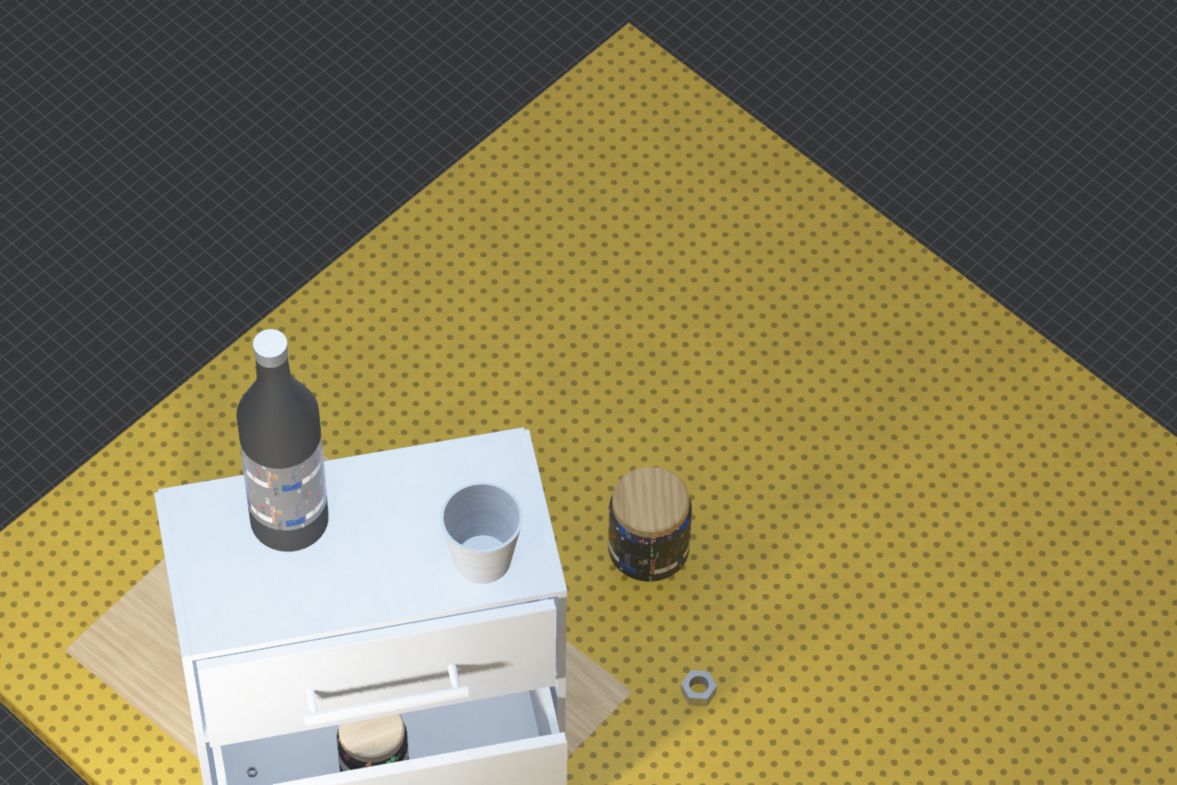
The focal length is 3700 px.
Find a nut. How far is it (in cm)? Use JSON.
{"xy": [698, 679], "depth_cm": 383.8}
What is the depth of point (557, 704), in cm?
370.1
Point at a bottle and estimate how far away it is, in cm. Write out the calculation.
Location: (281, 452)
Endpoints: (240, 445), (321, 435)
Size in pixels = sqrt((321 - 240)^2 + (445 - 435)^2) = 82 px
Physical size ≈ 7.4 cm
Depth = focal length * physical size / size in pixels = 3700 * 7.4 / 82 = 333.9 cm
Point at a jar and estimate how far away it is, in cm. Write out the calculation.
Location: (649, 524)
Endpoints: (648, 581), (651, 467)
Size in pixels = sqrt((651 - 648)^2 + (581 - 467)^2) = 114 px
Physical size ≈ 12.4 cm
Depth = focal length * physical size / size in pixels = 3700 * 12.4 / 114 = 402.5 cm
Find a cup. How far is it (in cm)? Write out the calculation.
Location: (482, 529)
Endpoints: (470, 483), (501, 577)
Size in pixels = sqrt((501 - 470)^2 + (577 - 483)^2) = 99 px
Physical size ≈ 9.3 cm
Depth = focal length * physical size / size in pixels = 3700 * 9.3 / 99 = 347.6 cm
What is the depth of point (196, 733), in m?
3.596
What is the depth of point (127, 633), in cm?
387.0
